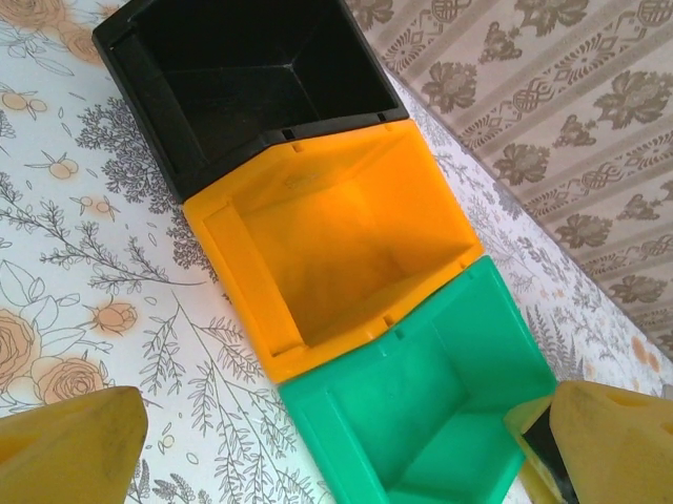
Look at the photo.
### depth of the orange bin @ (337, 242)
(in centimetres)
The orange bin @ (337, 242) appears at a camera distance of 33.7 centimetres.

### Range to point (302, 421), in centimetres?
Looking through the camera, point (302, 421) is about 23.9 centimetres away.

### Between point (302, 421) and the orange bin @ (337, 242), what's the distance, in centimetres?
From point (302, 421) to the orange bin @ (337, 242) it is 14.7 centimetres.

### What's the depth of point (337, 237) in this frame, in centimetres?
Point (337, 237) has a depth from the camera of 33.8 centimetres.

### the depth at point (383, 270), in centimetres?
Point (383, 270) sits 35.4 centimetres from the camera.

### Which one is closer up, point (362, 286) or point (168, 25)?
Looking at point (362, 286) and point (168, 25), what sits nearer the lens is point (168, 25).

